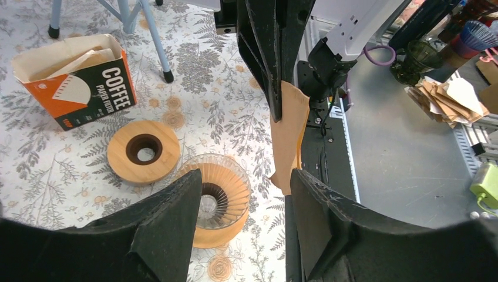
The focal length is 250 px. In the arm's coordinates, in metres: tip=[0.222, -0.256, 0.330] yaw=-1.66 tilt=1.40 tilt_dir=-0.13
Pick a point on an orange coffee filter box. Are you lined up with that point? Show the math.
Orange coffee filter box: at (73, 71)
Going straight down, the gripper lands at: (214, 237)
Error right in the picture ≈ -0.224 m
Error up in the picture ≈ 0.214 m
Picture right, in the arm's axes = (cos(yaw), sin(yaw)) = (cos(-1.66), sin(-1.66)) = (-0.089, -0.996)
Picture up, in the arm's axes = (-sin(yaw), cos(yaw)) = (0.996, -0.089)
Move = error right × picture right + error up × picture up = -0.224 × (-0.089, -0.996) + 0.214 × (0.996, -0.089) = (0.233, 0.204) m
New position = tip + move = (0.222, -0.256) + (0.233, 0.204) = (0.455, -0.052) m
Length of the move = √(0.233² + 0.204²) = 0.310 m
Lined up (within 0.02 m)? 0.310 ≥ 0.02, so no
